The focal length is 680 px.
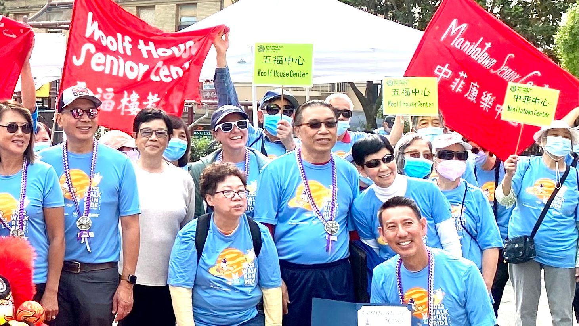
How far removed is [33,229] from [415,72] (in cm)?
404

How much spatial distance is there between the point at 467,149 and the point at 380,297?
1.71 metres

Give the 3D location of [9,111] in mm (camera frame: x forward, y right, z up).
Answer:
(3752, -1537, 282)

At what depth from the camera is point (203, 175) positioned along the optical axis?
4.00 m

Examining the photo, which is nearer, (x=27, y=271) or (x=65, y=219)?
(x=27, y=271)

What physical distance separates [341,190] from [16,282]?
194cm

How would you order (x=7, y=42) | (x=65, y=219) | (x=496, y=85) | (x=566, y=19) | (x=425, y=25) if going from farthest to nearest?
1. (x=425, y=25)
2. (x=566, y=19)
3. (x=496, y=85)
4. (x=7, y=42)
5. (x=65, y=219)

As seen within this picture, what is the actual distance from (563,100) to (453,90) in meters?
0.96

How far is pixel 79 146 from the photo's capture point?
13.3 feet

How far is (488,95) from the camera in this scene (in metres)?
6.19

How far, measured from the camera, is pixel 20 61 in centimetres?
500

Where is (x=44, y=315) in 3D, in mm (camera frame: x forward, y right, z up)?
(3688, -1319, -822)

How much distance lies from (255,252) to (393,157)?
1.05m

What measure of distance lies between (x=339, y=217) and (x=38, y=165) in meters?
1.76

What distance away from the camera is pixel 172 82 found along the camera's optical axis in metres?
6.23

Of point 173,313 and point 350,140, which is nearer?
point 173,313

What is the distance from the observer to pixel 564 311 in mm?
5734

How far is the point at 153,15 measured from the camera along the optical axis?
32.4m

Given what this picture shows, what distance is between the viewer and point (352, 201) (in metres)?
4.28

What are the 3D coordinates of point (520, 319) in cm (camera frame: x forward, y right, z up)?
(595, 201, -136)

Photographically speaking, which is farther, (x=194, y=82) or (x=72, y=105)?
(x=194, y=82)

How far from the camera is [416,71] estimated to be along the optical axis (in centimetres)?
656

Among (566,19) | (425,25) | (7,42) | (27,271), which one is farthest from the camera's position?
(425,25)
